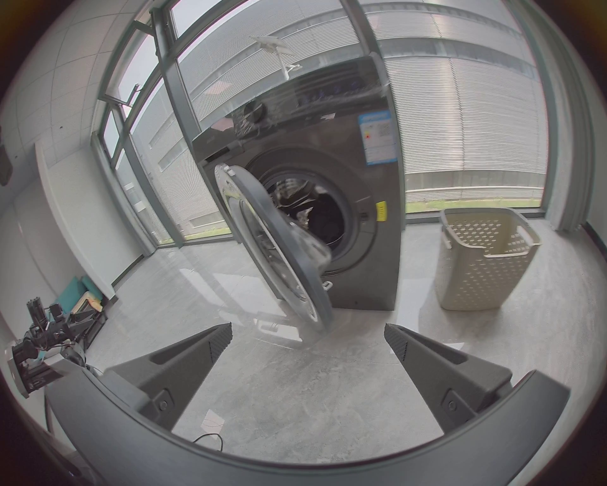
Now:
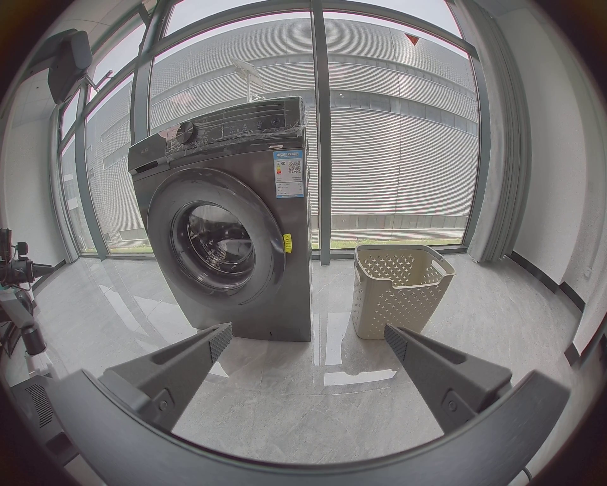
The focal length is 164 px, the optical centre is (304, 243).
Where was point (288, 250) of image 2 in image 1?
[382, 218]
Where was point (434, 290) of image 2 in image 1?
[521, 261]
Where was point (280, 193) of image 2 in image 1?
[370, 159]
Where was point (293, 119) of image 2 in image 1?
[374, 78]
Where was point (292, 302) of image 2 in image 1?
[381, 271]
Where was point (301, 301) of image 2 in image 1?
[390, 270]
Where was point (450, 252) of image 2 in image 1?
[529, 216]
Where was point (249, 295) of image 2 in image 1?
[338, 265]
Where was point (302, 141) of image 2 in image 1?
[387, 101]
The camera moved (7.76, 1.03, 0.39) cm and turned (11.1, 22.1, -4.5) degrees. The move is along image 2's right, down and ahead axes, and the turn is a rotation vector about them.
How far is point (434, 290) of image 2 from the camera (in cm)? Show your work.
Match in image 1: (521, 261)
Lens distortion: too large to triangulate
Depth by eye ≈ 49.1 cm
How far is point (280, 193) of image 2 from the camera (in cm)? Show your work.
Match in image 1: (370, 159)
Lens distortion: too large to triangulate
Depth by eye ≈ 38.3 cm
